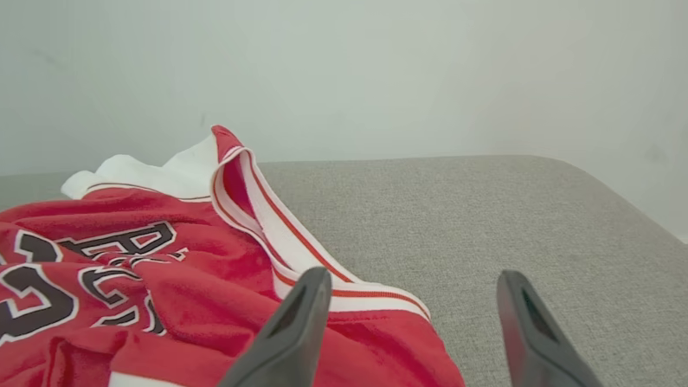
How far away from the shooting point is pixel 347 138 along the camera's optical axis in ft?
2.04

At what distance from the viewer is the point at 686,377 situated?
18.7 cm

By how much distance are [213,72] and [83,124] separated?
17.8cm

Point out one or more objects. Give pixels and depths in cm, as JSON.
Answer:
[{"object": "cushion", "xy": [601, 255], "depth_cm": 28.1}]

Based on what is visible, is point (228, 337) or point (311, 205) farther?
point (311, 205)

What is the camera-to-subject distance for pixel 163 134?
1.998 ft

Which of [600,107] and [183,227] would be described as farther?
[600,107]

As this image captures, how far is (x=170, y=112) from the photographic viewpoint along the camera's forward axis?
0.60 metres

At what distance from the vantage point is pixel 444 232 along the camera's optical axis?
30.5 centimetres

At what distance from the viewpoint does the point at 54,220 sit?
0.906 ft

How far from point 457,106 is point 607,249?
0.36 meters

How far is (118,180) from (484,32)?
0.46 metres

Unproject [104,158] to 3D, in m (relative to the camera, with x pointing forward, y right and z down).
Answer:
(0.621, -0.314, -0.044)

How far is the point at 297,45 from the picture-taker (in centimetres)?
56.2

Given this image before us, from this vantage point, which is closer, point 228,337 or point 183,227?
point 228,337

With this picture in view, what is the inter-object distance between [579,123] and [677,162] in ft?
0.74

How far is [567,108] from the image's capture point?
2.011 feet

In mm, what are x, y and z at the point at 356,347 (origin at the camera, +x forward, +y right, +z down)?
(180, 5, 66)
